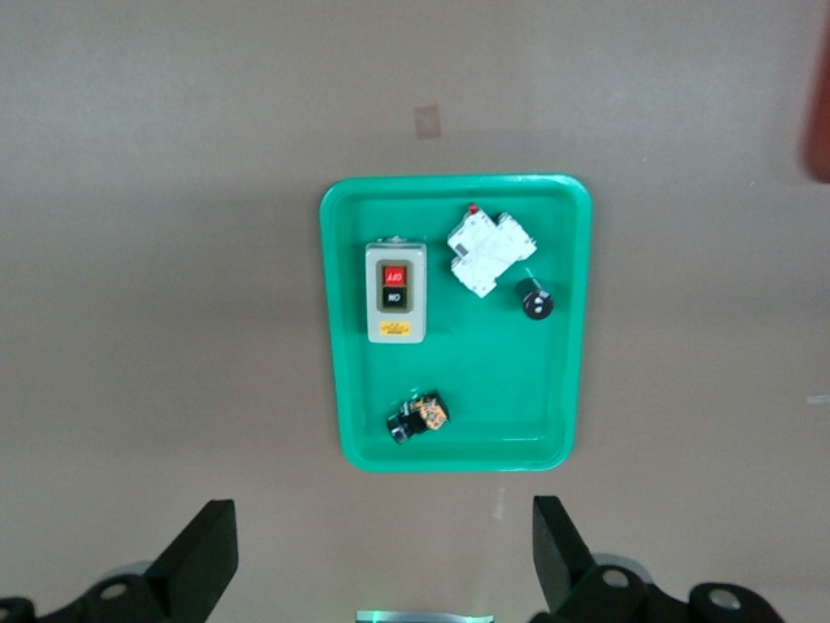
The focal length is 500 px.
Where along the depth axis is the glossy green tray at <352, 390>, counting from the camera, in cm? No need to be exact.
55 cm from the camera.
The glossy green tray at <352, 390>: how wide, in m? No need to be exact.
That'd be about 0.26 m.
